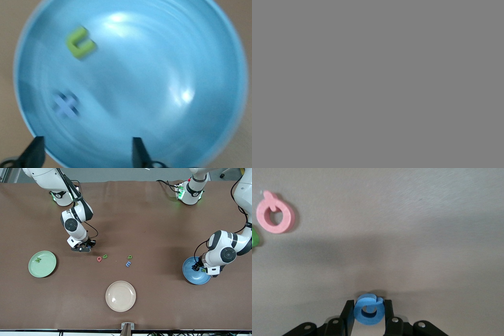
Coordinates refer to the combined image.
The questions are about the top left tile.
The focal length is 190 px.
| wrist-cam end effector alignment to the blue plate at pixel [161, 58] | 2.6 inches to the right, 3.2 inches up. |
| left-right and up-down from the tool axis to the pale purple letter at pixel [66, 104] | 1.0 inches to the left, 1.3 inches up. |
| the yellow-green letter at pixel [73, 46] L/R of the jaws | Left. |
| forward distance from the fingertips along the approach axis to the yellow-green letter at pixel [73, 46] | 0.8 inches. |
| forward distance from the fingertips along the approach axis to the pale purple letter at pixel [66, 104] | 1.4 inches. |
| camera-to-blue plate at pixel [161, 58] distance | 6.8 inches. |
